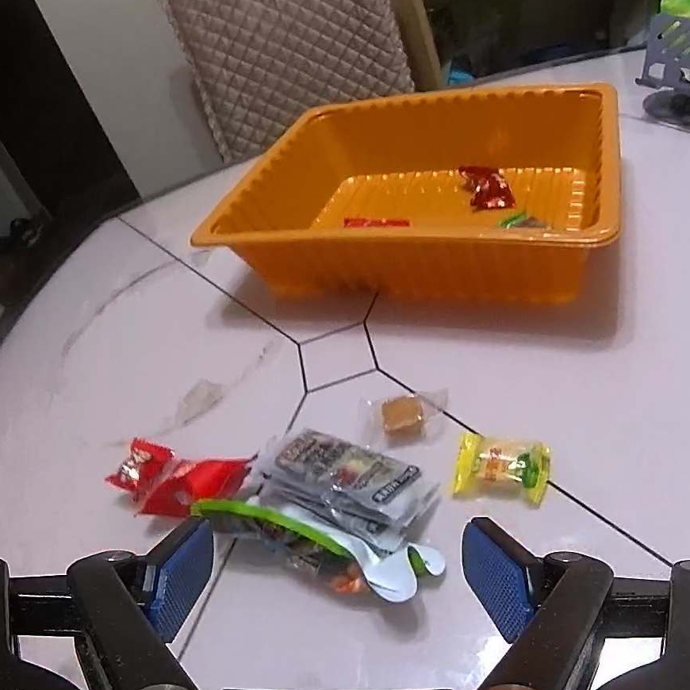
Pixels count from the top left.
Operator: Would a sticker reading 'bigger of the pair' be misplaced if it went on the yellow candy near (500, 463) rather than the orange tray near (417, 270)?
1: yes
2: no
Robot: 1
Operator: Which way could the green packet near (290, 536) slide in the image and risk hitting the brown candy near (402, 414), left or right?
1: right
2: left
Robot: 1
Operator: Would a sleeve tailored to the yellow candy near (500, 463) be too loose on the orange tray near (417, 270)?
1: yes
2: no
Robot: 2
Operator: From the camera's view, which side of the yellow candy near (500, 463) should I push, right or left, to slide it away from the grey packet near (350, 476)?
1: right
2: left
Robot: 2
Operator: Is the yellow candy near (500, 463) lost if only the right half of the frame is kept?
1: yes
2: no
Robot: 2
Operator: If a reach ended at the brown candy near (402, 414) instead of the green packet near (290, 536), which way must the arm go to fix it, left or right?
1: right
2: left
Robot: 2
